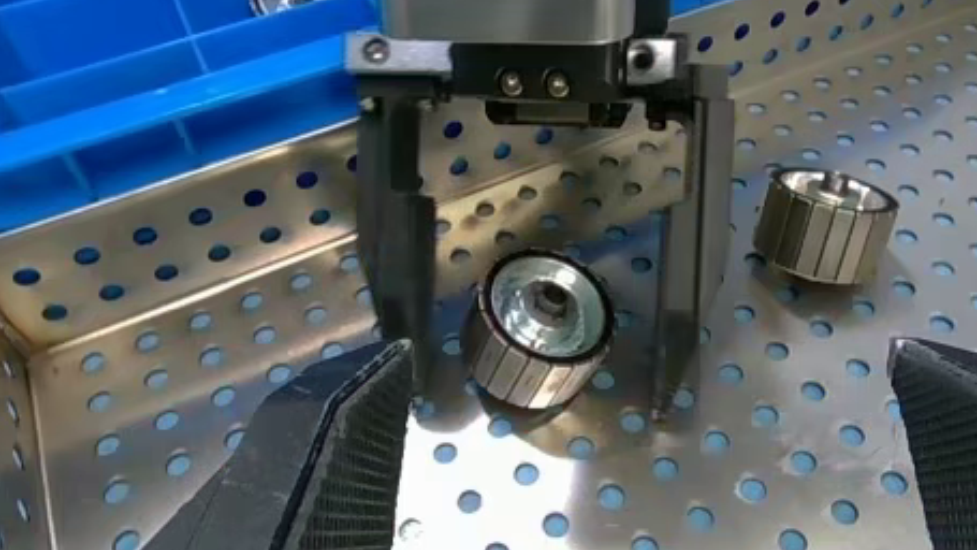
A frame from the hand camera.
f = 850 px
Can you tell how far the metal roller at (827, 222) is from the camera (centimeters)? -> About 21.4 cm.
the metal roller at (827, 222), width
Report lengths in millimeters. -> Maybe 32 mm.
